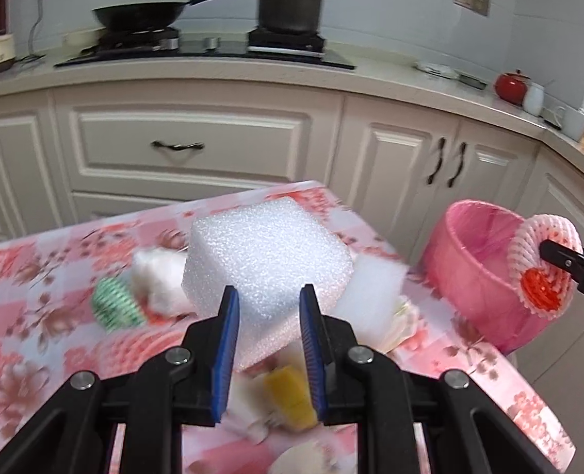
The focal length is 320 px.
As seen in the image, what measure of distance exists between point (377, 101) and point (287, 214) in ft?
1.945

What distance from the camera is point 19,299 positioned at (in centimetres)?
29.0

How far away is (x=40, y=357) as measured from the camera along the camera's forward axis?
24.4 cm

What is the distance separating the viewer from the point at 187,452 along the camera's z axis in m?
0.215

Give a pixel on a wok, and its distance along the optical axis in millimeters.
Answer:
[139, 15], 669 millimeters

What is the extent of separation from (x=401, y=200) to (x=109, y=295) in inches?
28.54

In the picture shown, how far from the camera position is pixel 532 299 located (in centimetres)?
22.3

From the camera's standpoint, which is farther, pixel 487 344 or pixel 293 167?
pixel 293 167

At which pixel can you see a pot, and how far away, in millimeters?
(289, 5), 689 millimeters

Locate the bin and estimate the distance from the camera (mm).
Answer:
[472,270], 355 mm

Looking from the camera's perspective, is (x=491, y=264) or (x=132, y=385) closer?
(x=132, y=385)

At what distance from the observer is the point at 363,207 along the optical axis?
2.698ft

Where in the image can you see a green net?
(114, 301)

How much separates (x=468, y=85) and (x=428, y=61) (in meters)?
0.192

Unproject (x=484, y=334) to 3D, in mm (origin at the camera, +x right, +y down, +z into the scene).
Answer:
(259, 133, 357)

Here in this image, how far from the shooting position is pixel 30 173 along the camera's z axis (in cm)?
73.9

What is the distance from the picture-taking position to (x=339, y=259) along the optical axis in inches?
6.00

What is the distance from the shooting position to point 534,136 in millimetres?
640

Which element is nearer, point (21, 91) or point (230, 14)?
point (21, 91)

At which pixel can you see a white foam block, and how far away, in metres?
(266, 263), 0.139 metres

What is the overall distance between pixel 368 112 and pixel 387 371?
681 mm

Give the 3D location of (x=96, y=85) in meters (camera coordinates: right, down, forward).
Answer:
(-0.465, -0.359, 0.592)
